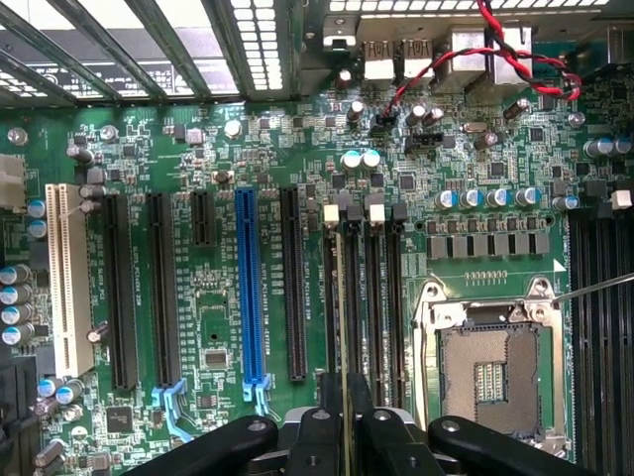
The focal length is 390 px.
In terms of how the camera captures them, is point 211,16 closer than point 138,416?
Yes

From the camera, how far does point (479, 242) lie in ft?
0.621

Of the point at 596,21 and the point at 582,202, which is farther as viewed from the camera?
the point at 582,202

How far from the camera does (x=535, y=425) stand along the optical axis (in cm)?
19.5

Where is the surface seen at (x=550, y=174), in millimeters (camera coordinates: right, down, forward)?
(118, -34, 194)

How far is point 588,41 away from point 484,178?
0.075 metres

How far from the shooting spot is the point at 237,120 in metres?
0.187

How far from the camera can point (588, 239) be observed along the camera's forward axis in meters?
0.193

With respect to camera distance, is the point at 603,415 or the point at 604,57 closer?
the point at 604,57

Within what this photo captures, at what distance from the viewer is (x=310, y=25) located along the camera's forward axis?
0.159m

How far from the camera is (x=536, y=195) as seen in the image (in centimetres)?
18.7

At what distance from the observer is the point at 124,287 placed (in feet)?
0.603

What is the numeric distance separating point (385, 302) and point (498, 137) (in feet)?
0.326

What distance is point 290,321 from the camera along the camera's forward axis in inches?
7.42

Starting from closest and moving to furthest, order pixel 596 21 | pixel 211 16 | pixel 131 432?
1. pixel 211 16
2. pixel 596 21
3. pixel 131 432

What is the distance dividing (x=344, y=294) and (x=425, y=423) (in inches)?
3.00

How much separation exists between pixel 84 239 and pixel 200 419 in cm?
10.2

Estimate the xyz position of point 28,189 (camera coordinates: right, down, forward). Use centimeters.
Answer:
(-13.6, -2.5, 18.2)

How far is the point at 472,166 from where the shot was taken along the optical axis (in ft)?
0.632

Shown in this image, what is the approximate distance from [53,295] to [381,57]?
179 mm

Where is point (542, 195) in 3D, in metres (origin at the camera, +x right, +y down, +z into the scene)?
(0.114, -0.024, 0.194)

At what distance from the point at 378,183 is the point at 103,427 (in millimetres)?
178

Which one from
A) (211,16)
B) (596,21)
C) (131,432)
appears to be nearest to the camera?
(211,16)
